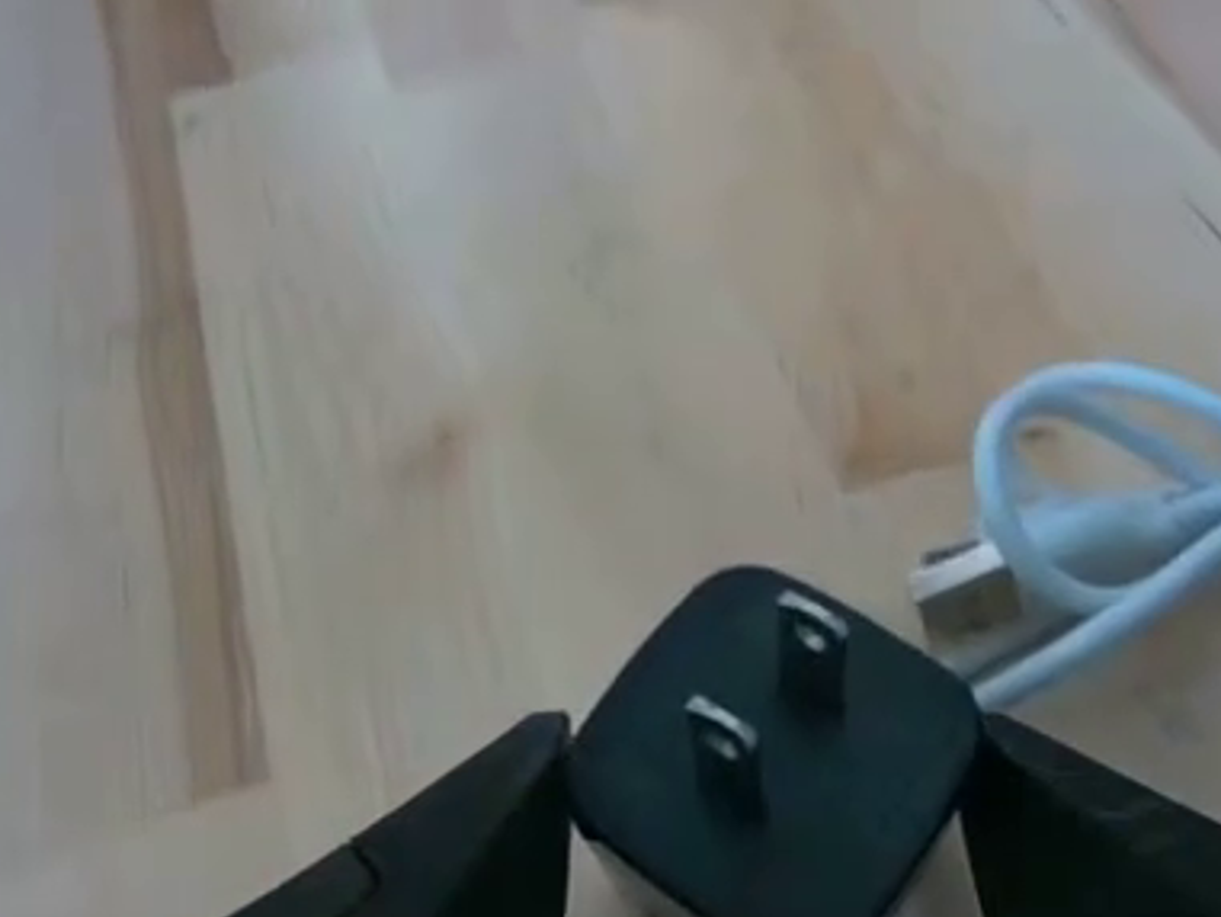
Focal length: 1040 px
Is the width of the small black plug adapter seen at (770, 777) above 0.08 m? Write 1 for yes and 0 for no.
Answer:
0
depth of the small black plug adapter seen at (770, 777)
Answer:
Somewhere near 0.092 m.
